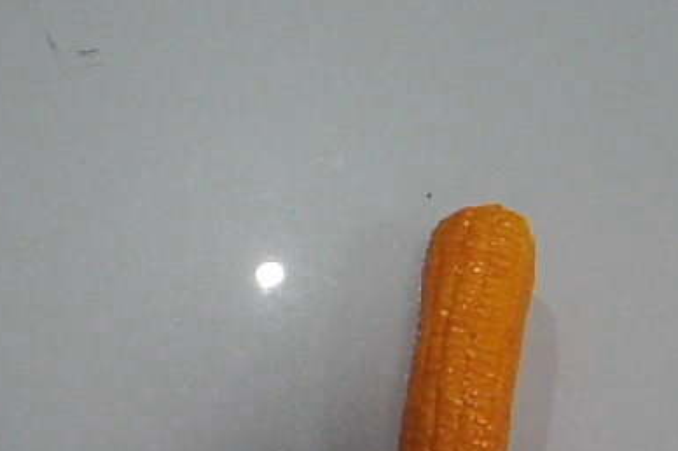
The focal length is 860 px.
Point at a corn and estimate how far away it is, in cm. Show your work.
Location: (476, 282)
Edges: (413, 370), (513, 387)
Size in the image = √((513 - 413)² + (387 - 370)²) = 101 px
Actual size ≈ 3.7 cm
Depth = focal length · actual size / size in the image = 860 · 3.7 / 101 = 31.5 cm
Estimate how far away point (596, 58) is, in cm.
43.2
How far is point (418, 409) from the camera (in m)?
0.309
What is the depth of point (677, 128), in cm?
40.7
